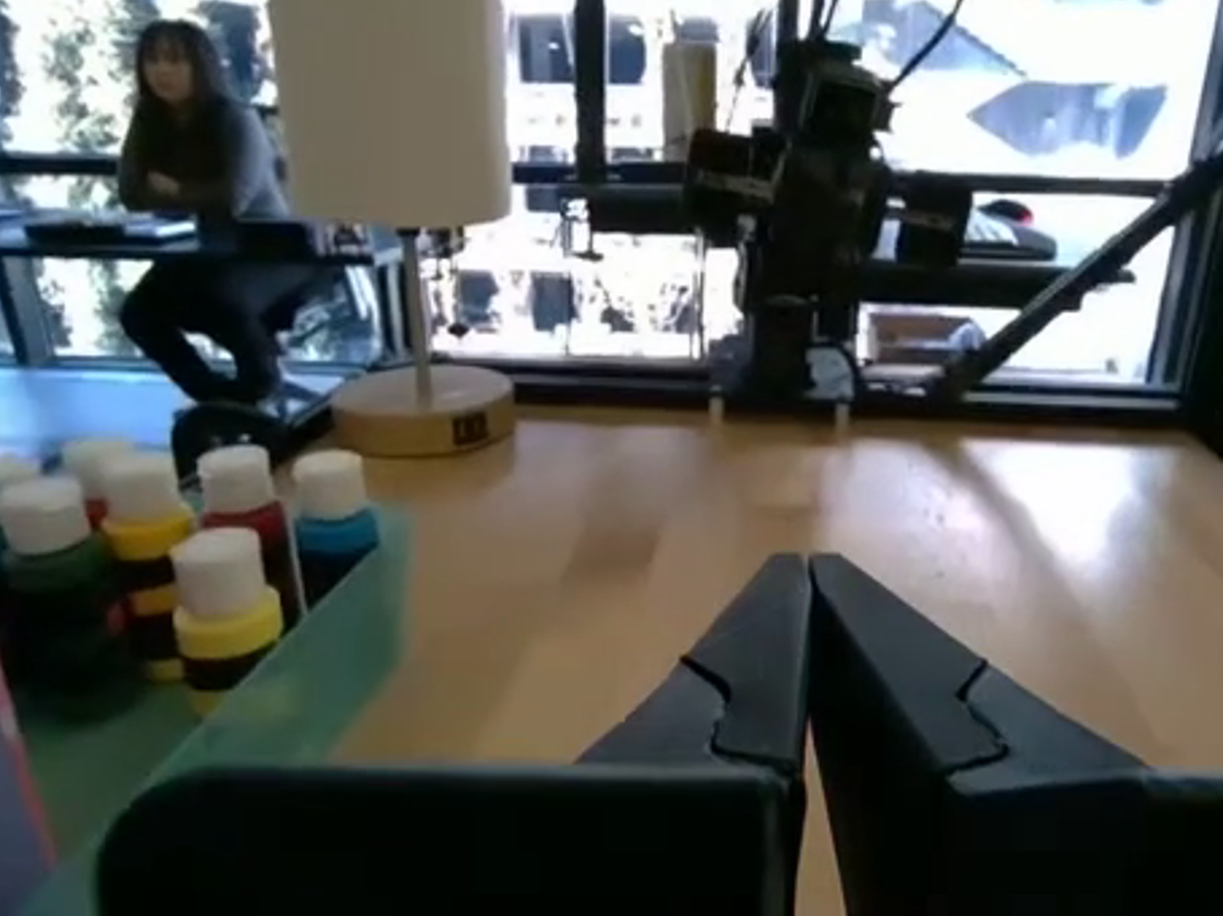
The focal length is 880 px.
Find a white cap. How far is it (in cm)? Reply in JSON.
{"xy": [44, 521], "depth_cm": 33.2}
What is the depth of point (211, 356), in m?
2.732
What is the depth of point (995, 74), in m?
3.135
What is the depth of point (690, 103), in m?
1.529
